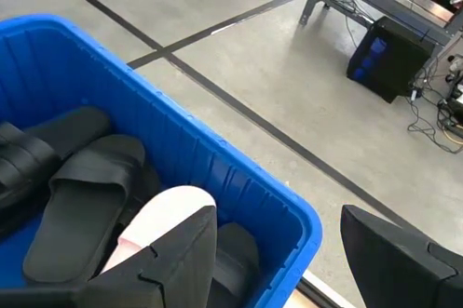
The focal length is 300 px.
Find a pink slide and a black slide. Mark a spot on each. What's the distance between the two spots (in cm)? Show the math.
Pink slide: pixel (181, 200), depth ≈ 46.1 cm
Black slide: pixel (96, 180), depth ≈ 42.7 cm
Difference across the image ≈ 11.6 cm
Depth difference = 46.1 - 42.7 = 3.4 cm
Straight-line distance = √(difference across the image² + depth difference²) = √(11.6² + 3.4²) = 12.1 cm
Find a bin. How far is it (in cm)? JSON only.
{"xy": [38, 70], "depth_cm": 52.0}
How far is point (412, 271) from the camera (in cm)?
6.8
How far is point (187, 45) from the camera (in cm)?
229.5
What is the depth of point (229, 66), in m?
2.279
